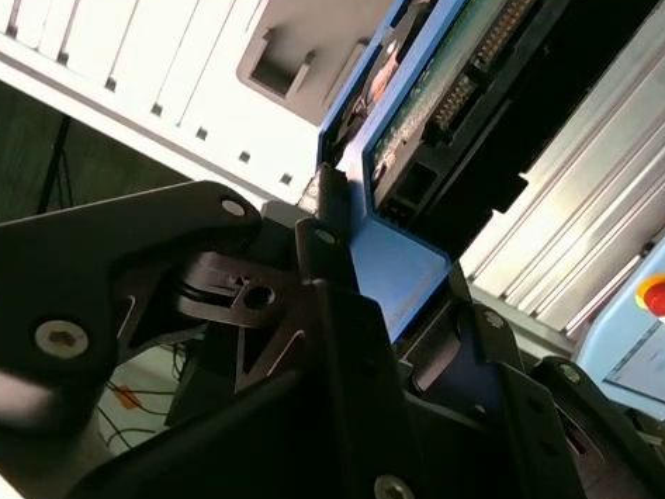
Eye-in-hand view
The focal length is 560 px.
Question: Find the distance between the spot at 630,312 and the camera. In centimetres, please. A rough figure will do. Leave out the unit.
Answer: 49

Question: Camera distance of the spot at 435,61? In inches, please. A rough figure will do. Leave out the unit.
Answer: 6

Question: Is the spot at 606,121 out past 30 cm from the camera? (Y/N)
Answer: Y

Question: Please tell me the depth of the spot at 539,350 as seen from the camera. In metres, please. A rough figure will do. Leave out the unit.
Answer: 0.56

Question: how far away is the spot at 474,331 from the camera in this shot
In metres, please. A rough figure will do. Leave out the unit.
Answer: 0.12

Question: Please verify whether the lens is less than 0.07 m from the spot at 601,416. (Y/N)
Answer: N

